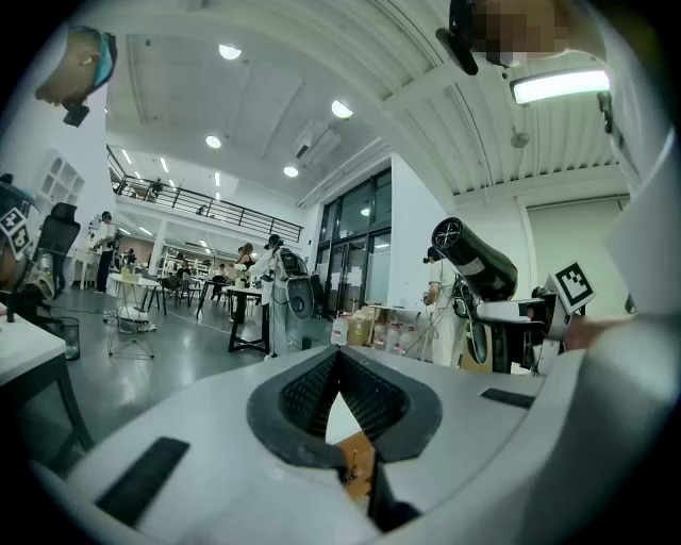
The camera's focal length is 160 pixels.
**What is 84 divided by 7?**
12

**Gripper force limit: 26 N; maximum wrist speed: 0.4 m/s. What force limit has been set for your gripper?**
The gripper force limit is 26 N.

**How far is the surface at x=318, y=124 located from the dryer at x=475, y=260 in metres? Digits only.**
5.35

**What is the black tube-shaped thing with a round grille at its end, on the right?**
It looks like a hair dryer.

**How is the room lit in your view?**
It is brightly lit by ceiling lights, both round and long ones.

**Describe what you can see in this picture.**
A fisheye view past a gripper with dark jaws shows a large, bright indoor workspace with people, tables, a black hair dryer and a railed upper level.

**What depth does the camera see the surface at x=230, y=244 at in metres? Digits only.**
5.47

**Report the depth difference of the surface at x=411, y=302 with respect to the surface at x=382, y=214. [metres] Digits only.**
-1.52

